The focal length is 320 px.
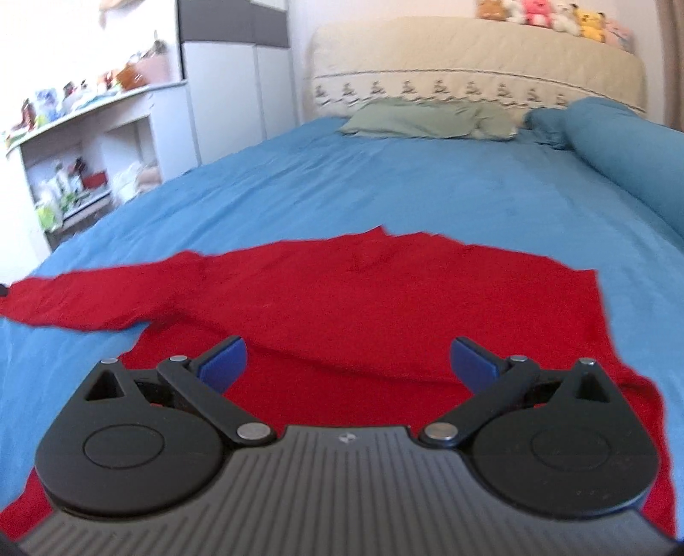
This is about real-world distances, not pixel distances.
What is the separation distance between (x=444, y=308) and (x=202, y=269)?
0.982 feet

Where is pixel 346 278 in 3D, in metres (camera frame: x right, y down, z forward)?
(0.002, 0.008, 0.343)

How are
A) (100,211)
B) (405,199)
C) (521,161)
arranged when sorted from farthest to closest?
(100,211)
(521,161)
(405,199)

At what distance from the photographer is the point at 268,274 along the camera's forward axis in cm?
36.4

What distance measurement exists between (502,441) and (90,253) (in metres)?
0.66

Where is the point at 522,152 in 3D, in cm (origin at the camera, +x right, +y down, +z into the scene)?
(58.2, -39.0, 87.2)

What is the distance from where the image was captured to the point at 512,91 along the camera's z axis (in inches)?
46.78

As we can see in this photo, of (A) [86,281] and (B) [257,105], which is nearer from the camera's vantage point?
(A) [86,281]

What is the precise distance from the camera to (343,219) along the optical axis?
492mm

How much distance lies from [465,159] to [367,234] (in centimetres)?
52.9

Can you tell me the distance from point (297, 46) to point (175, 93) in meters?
1.06

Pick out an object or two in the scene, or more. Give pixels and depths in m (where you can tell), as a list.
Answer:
- rolled blue duvet (619, 154)
- cream headboard (470, 56): 1.197 m
- blue bed cover (427, 183): 0.615 m
- green pillow (432, 119): 1.080 m

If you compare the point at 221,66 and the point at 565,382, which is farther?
the point at 221,66

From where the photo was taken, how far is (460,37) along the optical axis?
117.4 cm

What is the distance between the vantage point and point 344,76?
58.36 inches

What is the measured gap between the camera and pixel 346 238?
43.0 cm

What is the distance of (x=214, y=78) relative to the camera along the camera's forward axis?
1.08 metres

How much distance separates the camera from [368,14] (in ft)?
4.39
